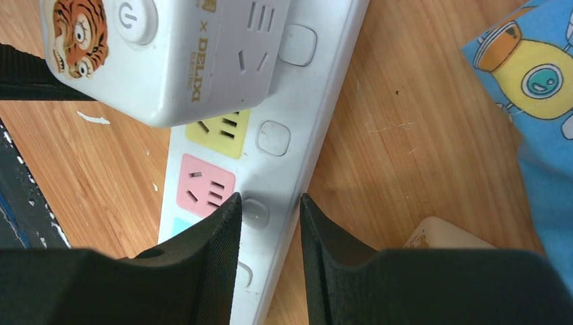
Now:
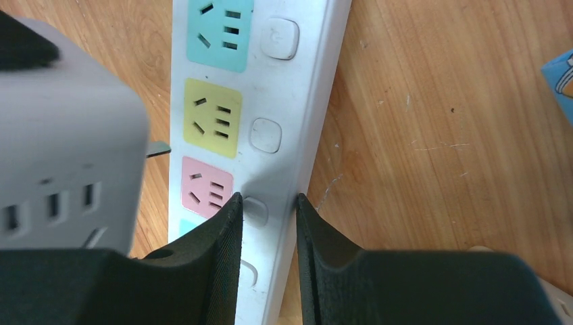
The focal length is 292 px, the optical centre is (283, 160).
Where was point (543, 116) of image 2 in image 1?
[472, 93]
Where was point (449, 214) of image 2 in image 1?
[403, 190]
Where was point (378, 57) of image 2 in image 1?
hidden
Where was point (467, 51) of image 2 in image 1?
[405, 39]
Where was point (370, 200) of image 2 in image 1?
[332, 182]
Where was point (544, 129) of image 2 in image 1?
[473, 105]
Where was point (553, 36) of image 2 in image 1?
[471, 24]
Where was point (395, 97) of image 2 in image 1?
[347, 83]
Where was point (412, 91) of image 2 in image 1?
[361, 77]
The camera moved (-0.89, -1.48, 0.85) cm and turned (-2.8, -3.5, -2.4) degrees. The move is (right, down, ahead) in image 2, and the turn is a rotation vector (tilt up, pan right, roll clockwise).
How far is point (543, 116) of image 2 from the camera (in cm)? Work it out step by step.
In image 1: (472, 93)
Lens distortion: small
Corrected for the turn = (472, 93) rotated by (2.8, 3.5, 2.4) degrees = (504, 83)
Disparity in x = 504 - 543 = -39 px
Pixels from centre = 504 - 283 = 221 px
Depth = (focal length * move right - pixels from centre * move ahead) / disparity = (292 * (-0.89) - 221 * 0.85) / (-39) = (-259.88 - 187.85) / (-39) = -447.73 / (-39) = 11.5 cm
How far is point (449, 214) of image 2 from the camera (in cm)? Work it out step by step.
In image 1: (403, 190)
Lens distortion: small
Corrected for the turn = (403, 190) rotated by (2.8, 3.5, 2.4) degrees = (423, 182)
Disparity in y = 182 - 214 = -32 px
Pixels from centre = 182 - 160 = 22 px
Depth = (focal length * move down - pixels from centre * move ahead) / disparity = (292 * (-1.48) - 22 * 0.85) / (-32) = (-432.16 - 18.7) / (-32) = -450.86 / (-32) = 14.1 cm
